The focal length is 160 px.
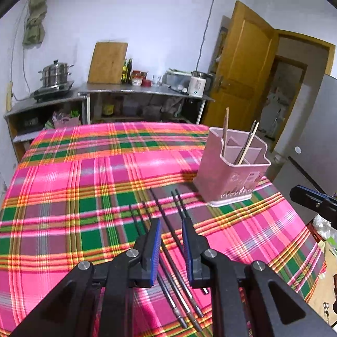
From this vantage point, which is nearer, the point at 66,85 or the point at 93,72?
the point at 66,85

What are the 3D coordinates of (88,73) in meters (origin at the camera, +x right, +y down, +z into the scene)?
(-0.776, -0.942, 1.211)

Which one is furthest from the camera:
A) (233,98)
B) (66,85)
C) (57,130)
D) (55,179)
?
(233,98)

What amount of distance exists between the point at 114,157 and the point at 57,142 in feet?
0.742

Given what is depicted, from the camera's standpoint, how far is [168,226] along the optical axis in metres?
0.274

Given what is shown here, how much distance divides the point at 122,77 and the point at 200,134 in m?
1.158

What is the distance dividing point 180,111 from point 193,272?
183.5 centimetres

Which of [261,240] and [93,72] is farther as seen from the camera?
[93,72]

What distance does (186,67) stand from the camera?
1530 millimetres

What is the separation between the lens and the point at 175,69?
1362 millimetres

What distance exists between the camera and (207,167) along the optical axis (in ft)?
1.102

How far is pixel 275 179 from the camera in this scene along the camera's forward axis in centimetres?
112.1

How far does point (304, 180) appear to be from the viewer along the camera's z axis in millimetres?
841

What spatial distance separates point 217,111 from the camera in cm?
161.0

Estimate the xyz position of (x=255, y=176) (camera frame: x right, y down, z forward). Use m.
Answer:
(0.196, 0.014, 0.322)

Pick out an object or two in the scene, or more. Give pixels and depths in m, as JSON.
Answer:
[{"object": "table", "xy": [76, 181], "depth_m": 0.311}]

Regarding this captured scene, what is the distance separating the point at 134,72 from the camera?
1.353 m

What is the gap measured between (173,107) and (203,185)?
1.477 m
